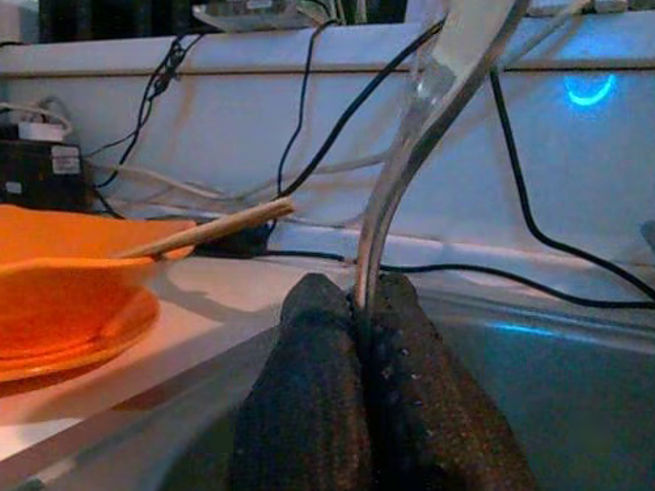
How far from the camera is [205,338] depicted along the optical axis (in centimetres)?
33.9

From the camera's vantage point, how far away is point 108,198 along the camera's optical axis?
0.69 m

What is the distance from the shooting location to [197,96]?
613 mm

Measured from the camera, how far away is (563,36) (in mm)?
431

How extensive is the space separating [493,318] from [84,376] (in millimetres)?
299

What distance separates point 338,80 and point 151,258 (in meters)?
0.34

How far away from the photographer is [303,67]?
0.54 meters

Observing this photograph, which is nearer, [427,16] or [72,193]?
[427,16]

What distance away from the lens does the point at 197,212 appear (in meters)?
0.63

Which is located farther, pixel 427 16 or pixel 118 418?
pixel 427 16

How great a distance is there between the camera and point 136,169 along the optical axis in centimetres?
66.2

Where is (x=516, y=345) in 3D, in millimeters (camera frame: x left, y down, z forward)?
(-146, 78, 406)

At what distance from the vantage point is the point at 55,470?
0.19m

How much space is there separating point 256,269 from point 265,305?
0.368 ft

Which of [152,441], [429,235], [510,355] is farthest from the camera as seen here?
[429,235]

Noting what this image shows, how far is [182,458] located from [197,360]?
86mm

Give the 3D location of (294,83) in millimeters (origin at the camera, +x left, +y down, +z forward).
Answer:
(37, -171, 555)
